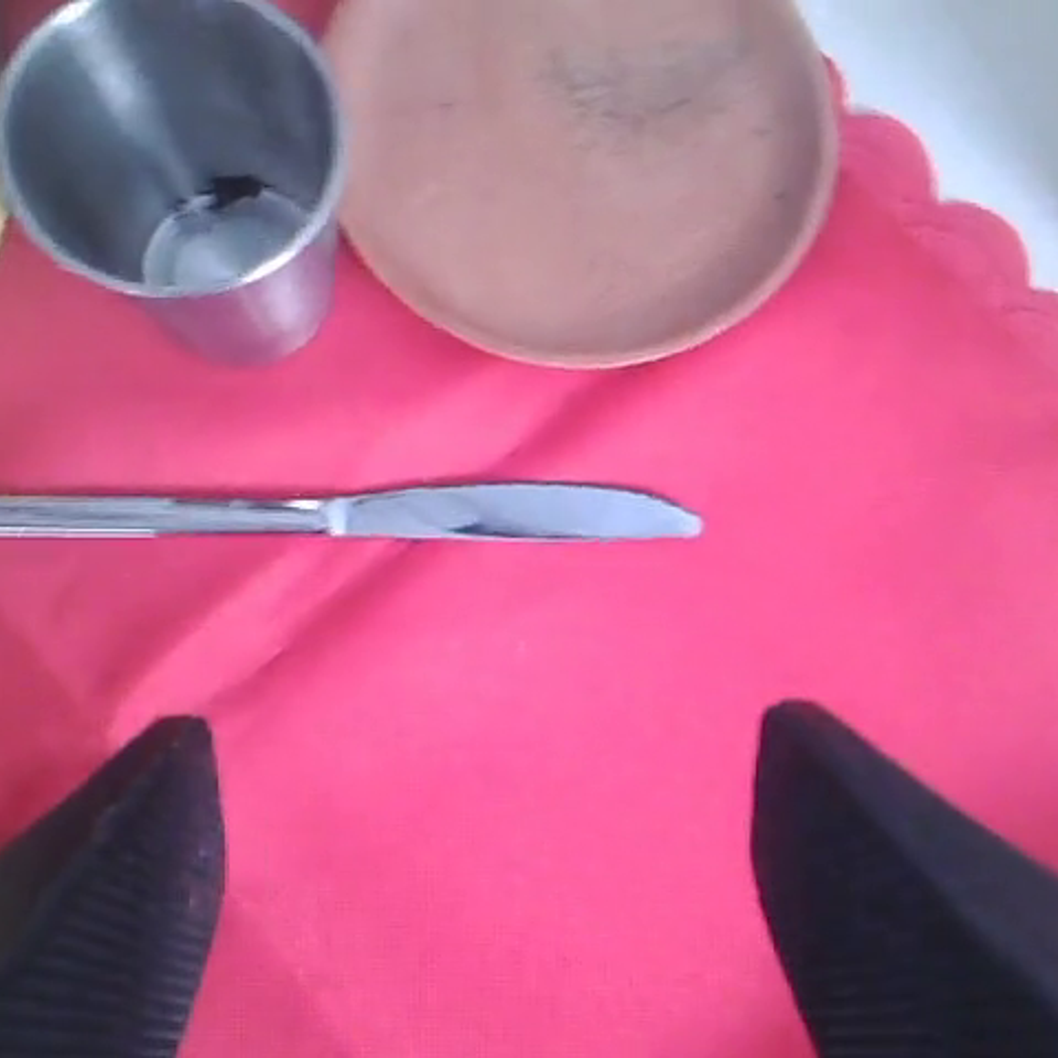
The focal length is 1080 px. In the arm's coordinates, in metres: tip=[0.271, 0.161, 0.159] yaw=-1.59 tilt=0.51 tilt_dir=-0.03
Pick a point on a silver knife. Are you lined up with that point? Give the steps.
Silver knife: pixel (309, 519)
Going straight down, the gripper lands at: (460, 712)
Error right in the image ≈ -0.044 m
Error up in the image ≈ 0.052 m
Image right, in the arm's axes = (cos(yaw), sin(yaw)) = (cos(-1.59), sin(-1.59)) = (-0.019, -1.000)
Image up, in the arm's axes = (-sin(yaw), cos(yaw)) = (1.000, -0.019)
Move = error right × image right + error up × image up = -0.044 × (-0.019, -1.000) + 0.052 × (1.000, -0.019) = (0.053, 0.043) m
Target = tip + move = (0.271, 0.161) + (0.053, 0.043) = (0.324, 0.204) m
Length of the move = √(0.053² + 0.043²) = 0.068 m
Lined up (within 0.02 m)? 0.068 ≥ 0.02, so no
